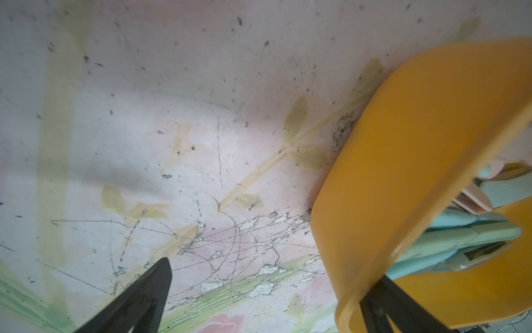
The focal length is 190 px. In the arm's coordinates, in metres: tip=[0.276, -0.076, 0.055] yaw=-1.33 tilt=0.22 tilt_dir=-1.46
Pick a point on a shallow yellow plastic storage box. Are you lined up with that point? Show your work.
Shallow yellow plastic storage box: pixel (436, 148)
Going straight down, the gripper lands at: (250, 208)
Error right in the image ≈ 0.057 m
Error up in the image ≈ 0.063 m
Image right, in the arm's axes = (cos(yaw), sin(yaw)) = (cos(-1.33), sin(-1.33)) = (0.238, -0.971)
Image up, in the arm's axes = (-sin(yaw), cos(yaw)) = (0.971, 0.238)
Move = error right × image right + error up × image up = 0.057 × (0.238, -0.971) + 0.063 × (0.971, 0.238) = (0.075, -0.040) m
New position = tip + move = (0.276, -0.076) + (0.075, -0.040) = (0.351, -0.116) m
Length of the move = √(0.075² + (-0.040)²) = 0.085 m
Lined up (within 0.02 m)? 0.085 ≥ 0.02, so no
